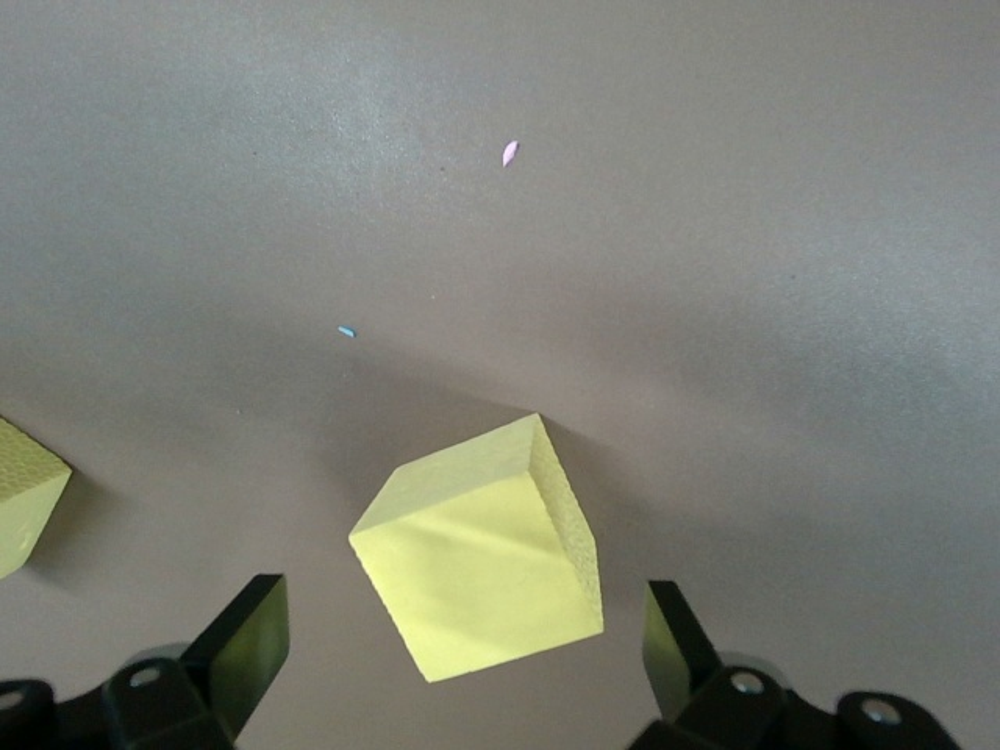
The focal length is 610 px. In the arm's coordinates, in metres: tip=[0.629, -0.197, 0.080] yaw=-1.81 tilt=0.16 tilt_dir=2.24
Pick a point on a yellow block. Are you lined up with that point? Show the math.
Yellow block: pixel (474, 542)
Where the gripper would land: (480, 561)
Error right in the picture: about -0.002 m
Error up in the picture: about 0.007 m
Picture right, in the arm's axes = (cos(yaw), sin(yaw)) = (cos(-1.81), sin(-1.81)) = (-0.237, -0.972)
Picture up, in the arm's axes = (-sin(yaw), cos(yaw)) = (0.972, -0.237)
Move = error right * picture right + error up * picture up = -0.002 * (-0.237, -0.972) + 0.007 * (0.972, -0.237) = (0.007, 0.000) m
Target = tip + move = (0.629, -0.197) + (0.007, 0.000) = (0.636, -0.197) m
Length of the move = sqrt(0.007^2 + 0.000^2) = 0.007 m
Lined up (within 0.02 m)? 0.007 < 0.02, so yes
